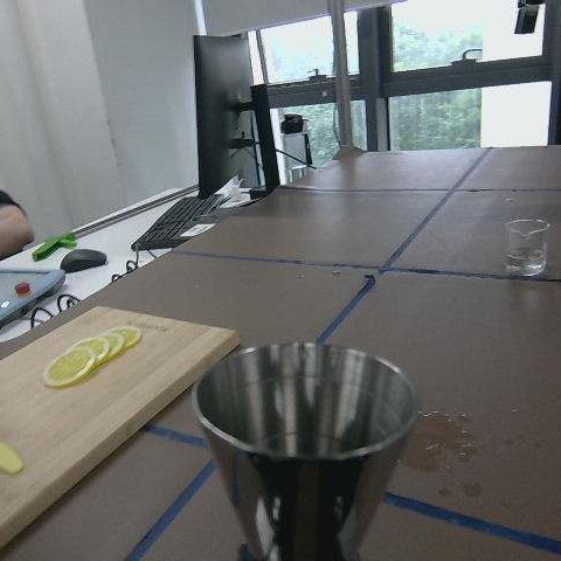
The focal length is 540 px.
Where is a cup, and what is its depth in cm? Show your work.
Pixel: (527, 234)
Edge pixels: (527, 220), (527, 276)
Size in pixels = 276 - 220 = 56 px
True size: about 7.2 cm
Distance from the camera = focal length * true size / size in pixels = 540 * 7.2 / 56 = 69.4 cm
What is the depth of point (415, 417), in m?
0.178
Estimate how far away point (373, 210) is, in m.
1.017
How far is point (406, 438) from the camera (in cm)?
17.8
